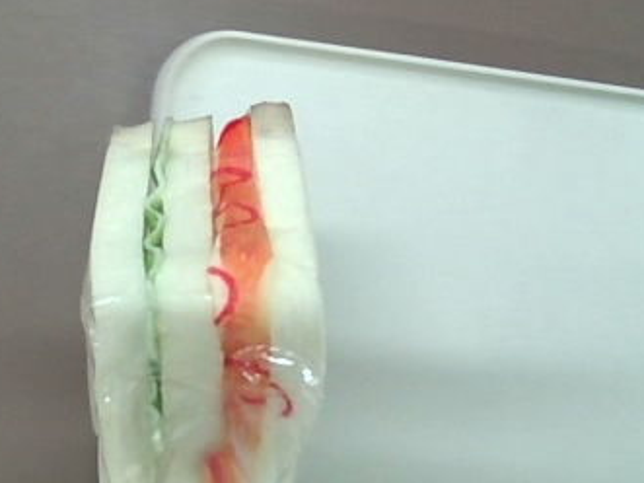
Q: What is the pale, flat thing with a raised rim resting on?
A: It is resting on a plain grey-brown surface.
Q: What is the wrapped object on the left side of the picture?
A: It is a white-bread sandwich in clear plastic wrap, with green and orange-red fillings.
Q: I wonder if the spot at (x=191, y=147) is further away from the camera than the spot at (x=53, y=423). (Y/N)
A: N
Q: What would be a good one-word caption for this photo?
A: Sandwich
